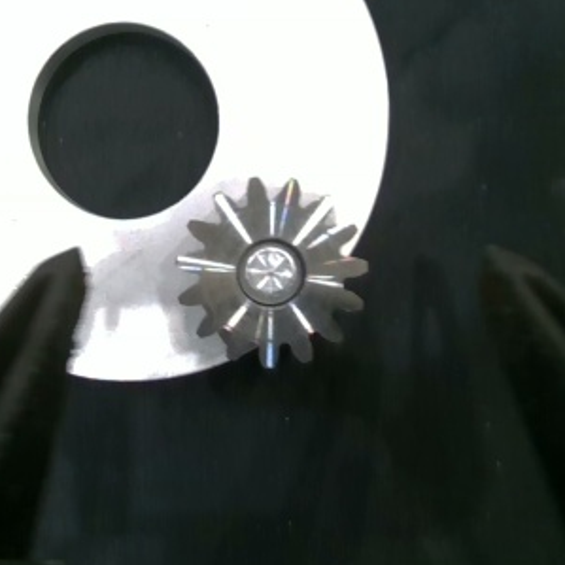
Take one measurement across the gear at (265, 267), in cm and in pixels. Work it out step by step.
True span ≈ 3.8 cm
Opposite edges: (219, 221), (339, 341)
Span in pixels = sqrt((339 - 219)^2 + (341 - 221)^2) = 170 px
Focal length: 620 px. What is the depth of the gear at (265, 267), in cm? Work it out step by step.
Depth = focal length * true span / span in pixels = 620 * 3.8 / 170 = 13.9 cm
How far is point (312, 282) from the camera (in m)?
0.135
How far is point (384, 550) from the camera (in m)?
0.176
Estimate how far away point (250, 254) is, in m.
0.136
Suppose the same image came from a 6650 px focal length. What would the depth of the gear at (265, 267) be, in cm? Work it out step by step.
Depth = focal length * true span / span in pixels = 6650 * 3.8 / 170 = 148.6 cm
